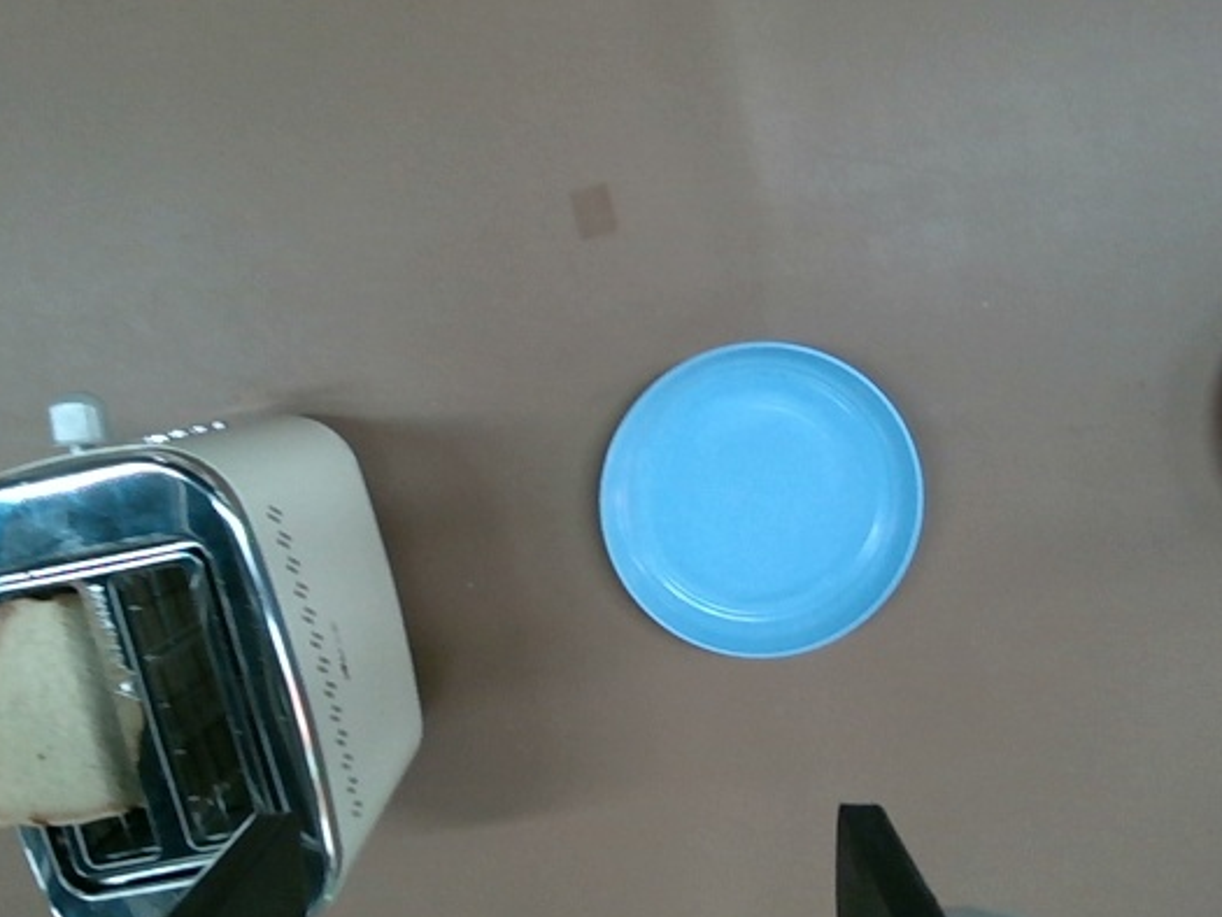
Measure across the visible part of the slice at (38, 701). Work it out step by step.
Actual size ≈ 9.6 cm
Opposite edges: (38, 601), (38, 825)
Apparent size = 825 − 601 = 224 px
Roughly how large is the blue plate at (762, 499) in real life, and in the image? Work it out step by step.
Actual size ≈ 19.9 cm
Opposite edges: (601, 500), (922, 500)
Apparent size = 922 − 601 = 321 px
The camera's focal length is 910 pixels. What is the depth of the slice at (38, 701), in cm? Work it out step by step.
Distance from the camera = focal length × actual size ÷ apparent size = 910 × 9.6 ÷ 224 = 39.0 cm
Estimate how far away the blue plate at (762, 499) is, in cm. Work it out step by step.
Distance from the camera = focal length × actual size ÷ apparent size = 910 × 19.9 ÷ 321 = 56.4 cm
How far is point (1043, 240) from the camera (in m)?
0.550
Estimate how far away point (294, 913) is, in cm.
14.6
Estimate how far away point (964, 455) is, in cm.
57.3
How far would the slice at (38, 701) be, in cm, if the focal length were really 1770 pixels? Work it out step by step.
Distance from the camera = focal length × actual size ÷ apparent size = 1770 × 9.6 ÷ 224 = 75.9 cm
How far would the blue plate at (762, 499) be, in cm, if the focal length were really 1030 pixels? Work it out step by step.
Distance from the camera = focal length × actual size ÷ apparent size = 1030 × 19.9 ÷ 321 = 63.9 cm
